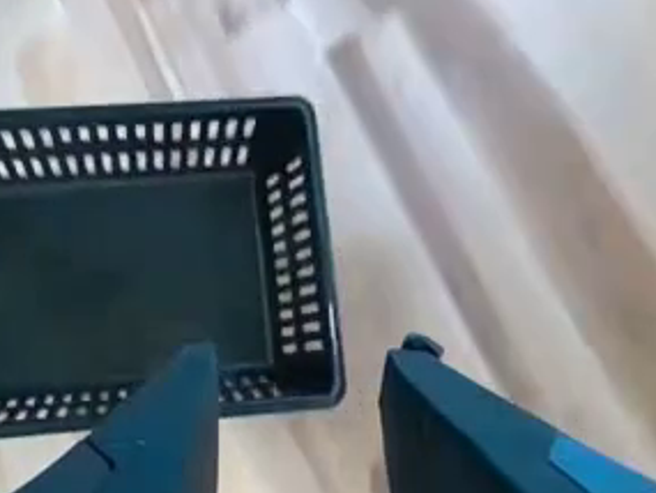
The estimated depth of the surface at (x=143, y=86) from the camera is 434 mm.
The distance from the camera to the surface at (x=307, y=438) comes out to 365 mm.
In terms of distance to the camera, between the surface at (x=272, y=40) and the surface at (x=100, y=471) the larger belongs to the surface at (x=272, y=40).
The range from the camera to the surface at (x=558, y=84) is 379 mm.
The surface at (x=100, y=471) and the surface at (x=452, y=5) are 376 mm apart.
